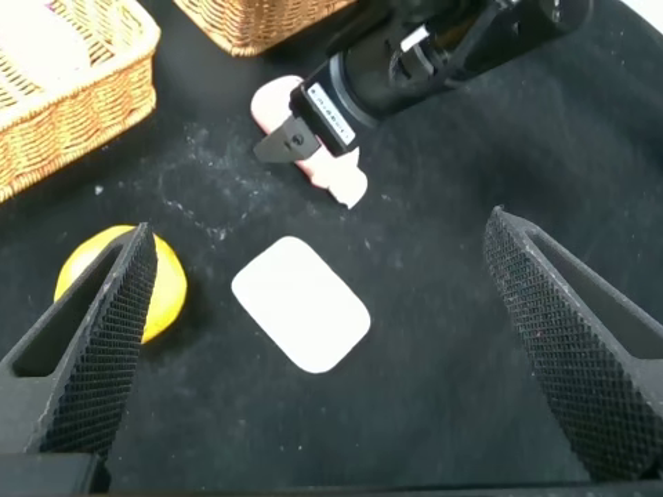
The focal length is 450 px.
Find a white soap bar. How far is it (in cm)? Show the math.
Position in the image: (307, 309)
Edges: (258, 256), (347, 353)
Apparent span = sqrt((347 - 258)^2 + (353 - 256)^2) = 132 px
Physical span ≈ 8.8 cm
Distance = focal length * physical span / apparent span = 450 * 8.8 / 132 = 30.0 cm
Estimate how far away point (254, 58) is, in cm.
39.9
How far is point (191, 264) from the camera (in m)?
0.304
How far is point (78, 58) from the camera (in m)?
0.318
